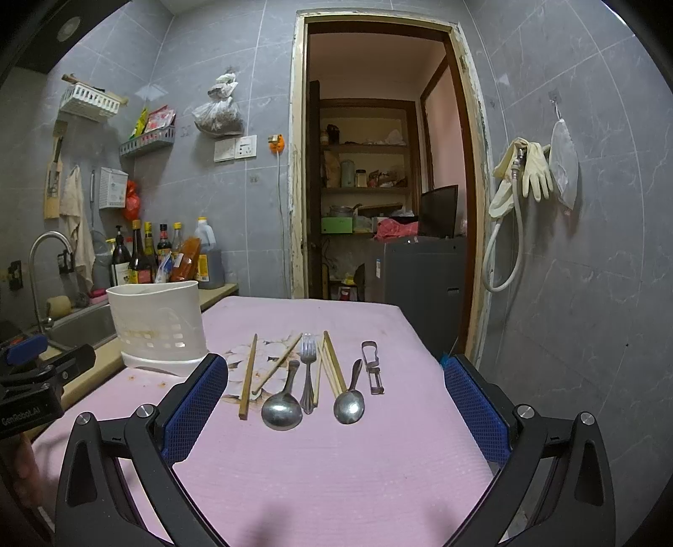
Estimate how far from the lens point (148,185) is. 84.4 centimetres
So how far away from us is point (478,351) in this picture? 93.7 centimetres
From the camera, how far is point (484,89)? 71.2 centimetres
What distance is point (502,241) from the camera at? 82.6 centimetres
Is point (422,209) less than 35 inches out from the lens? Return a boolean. false
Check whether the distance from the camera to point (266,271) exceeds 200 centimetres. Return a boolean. false
